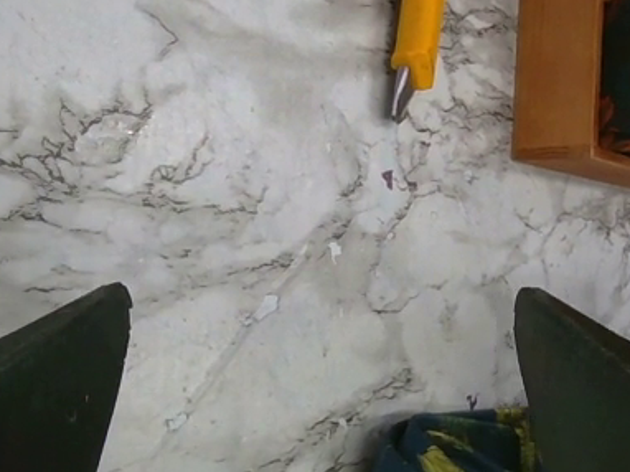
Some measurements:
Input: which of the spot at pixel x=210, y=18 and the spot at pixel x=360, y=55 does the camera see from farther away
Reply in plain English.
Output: Ranking the spot at pixel x=210, y=18 and the spot at pixel x=360, y=55 by depth, the farther comes out as the spot at pixel x=360, y=55.
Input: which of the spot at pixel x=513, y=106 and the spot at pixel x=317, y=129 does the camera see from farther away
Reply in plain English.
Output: Ranking the spot at pixel x=513, y=106 and the spot at pixel x=317, y=129 by depth, the farther comes out as the spot at pixel x=513, y=106.
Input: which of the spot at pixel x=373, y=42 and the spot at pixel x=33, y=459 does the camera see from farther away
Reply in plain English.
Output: Ranking the spot at pixel x=373, y=42 and the spot at pixel x=33, y=459 by depth, the farther comes out as the spot at pixel x=373, y=42.
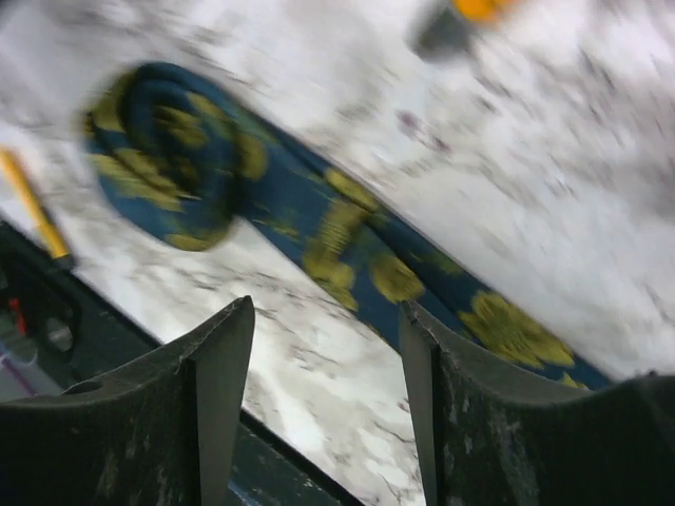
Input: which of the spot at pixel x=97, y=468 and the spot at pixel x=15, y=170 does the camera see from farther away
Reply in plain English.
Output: Ranking the spot at pixel x=97, y=468 and the spot at pixel x=15, y=170 by depth, the farther comes out as the spot at pixel x=15, y=170.
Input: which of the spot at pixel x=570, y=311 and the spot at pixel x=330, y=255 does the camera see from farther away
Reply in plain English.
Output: Ranking the spot at pixel x=570, y=311 and the spot at pixel x=330, y=255 by depth, the farther comes out as the spot at pixel x=330, y=255.
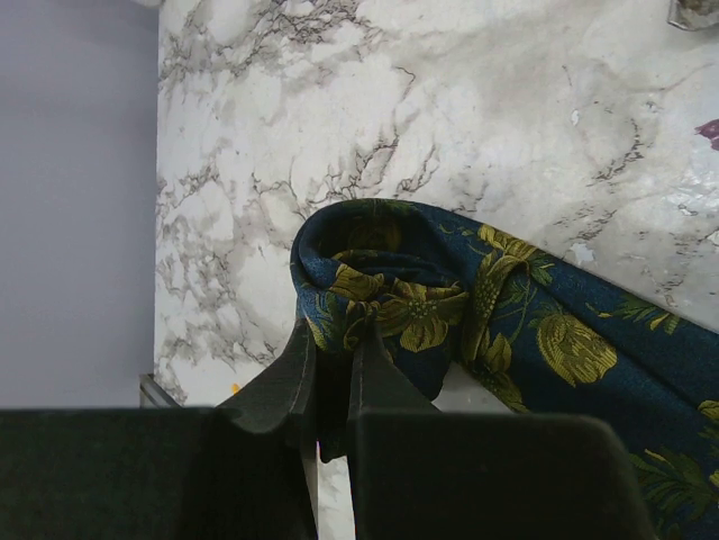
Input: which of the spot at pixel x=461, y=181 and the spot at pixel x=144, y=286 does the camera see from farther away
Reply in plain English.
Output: Ranking the spot at pixel x=461, y=181 and the spot at pixel x=144, y=286 by depth, the farther comes out as the spot at pixel x=144, y=286.
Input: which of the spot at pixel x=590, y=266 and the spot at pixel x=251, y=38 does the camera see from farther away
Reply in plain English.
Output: Ranking the spot at pixel x=590, y=266 and the spot at pixel x=251, y=38 by depth, the farther comes out as the spot at pixel x=251, y=38.
